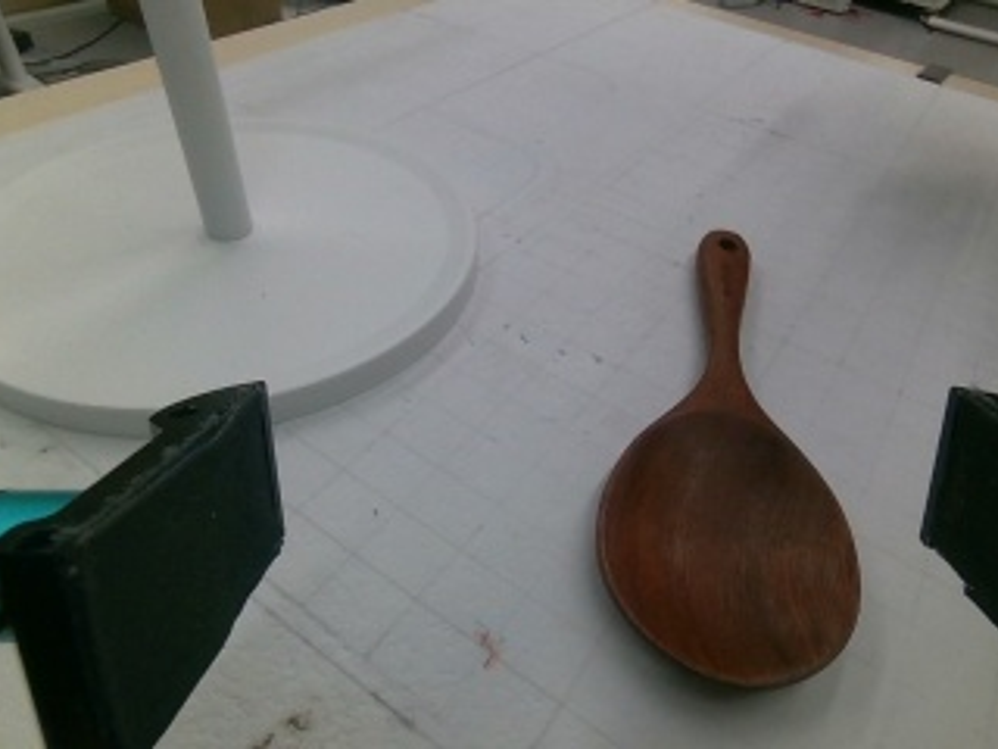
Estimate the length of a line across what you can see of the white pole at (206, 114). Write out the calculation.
Actual size ≈ 1.9 cm
Endpoints: (174, 124), (225, 109)
Apparent size = √((225 − 174)² + (124 − 109)²) = 53 px
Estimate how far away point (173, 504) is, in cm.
6.9
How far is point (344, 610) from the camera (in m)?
0.18
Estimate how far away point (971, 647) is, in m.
0.19
